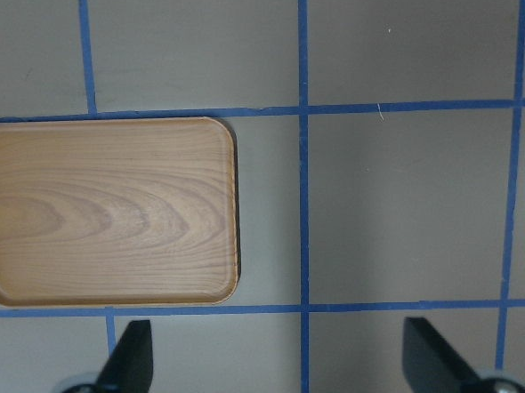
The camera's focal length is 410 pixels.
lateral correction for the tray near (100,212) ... left
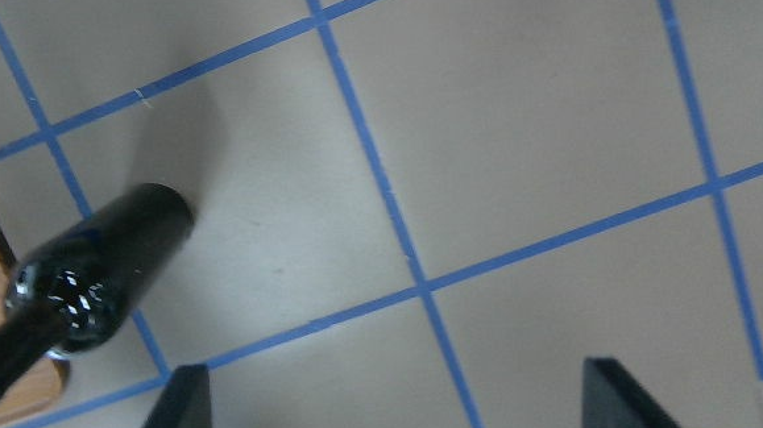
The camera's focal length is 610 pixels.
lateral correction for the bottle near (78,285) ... left
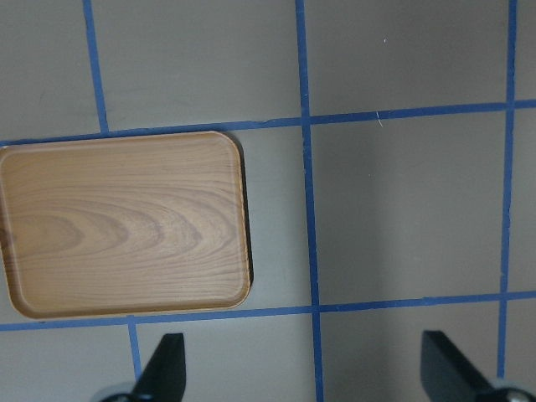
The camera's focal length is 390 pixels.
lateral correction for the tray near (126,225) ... left
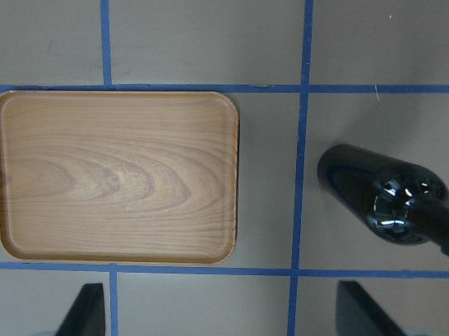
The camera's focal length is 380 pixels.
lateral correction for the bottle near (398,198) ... right
